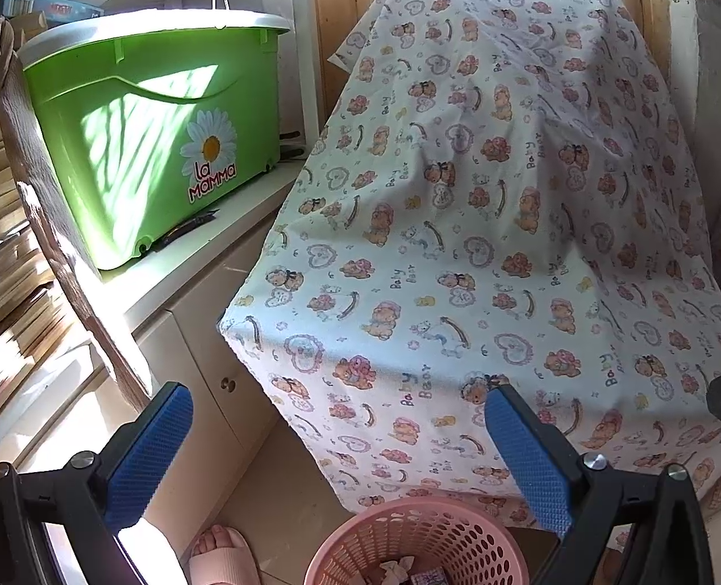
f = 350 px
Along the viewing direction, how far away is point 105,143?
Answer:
The depth is 25.3 centimetres.
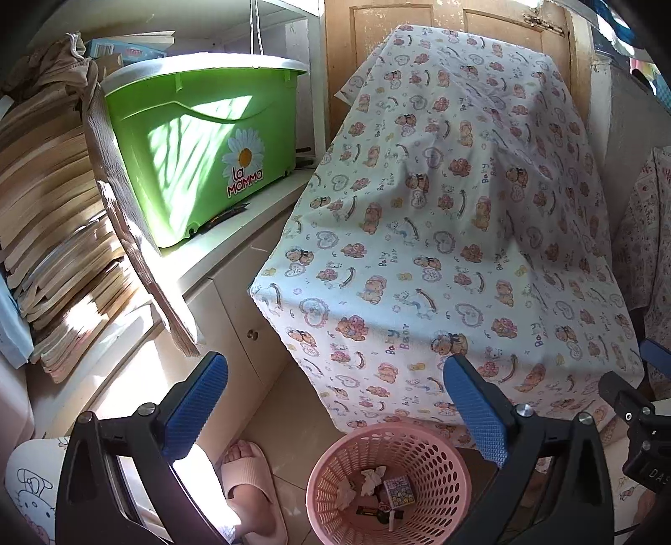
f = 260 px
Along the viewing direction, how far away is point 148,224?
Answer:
The depth is 29.2 centimetres.
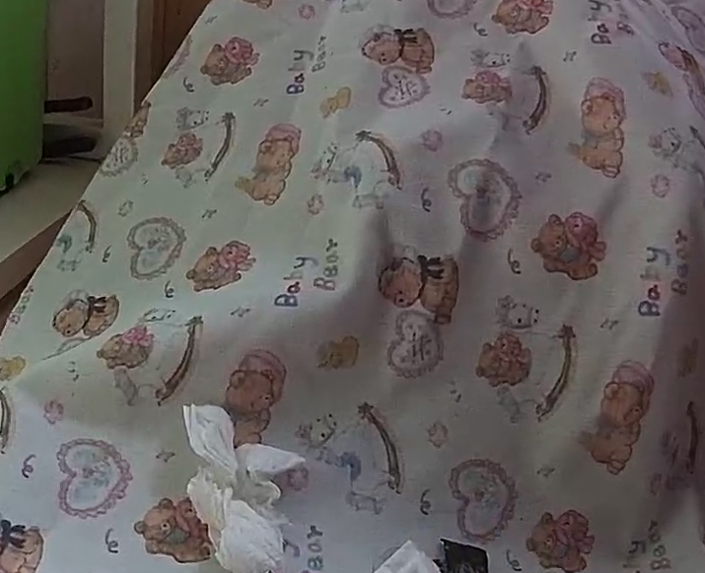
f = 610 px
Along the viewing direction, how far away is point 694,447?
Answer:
The depth is 26.7 centimetres.
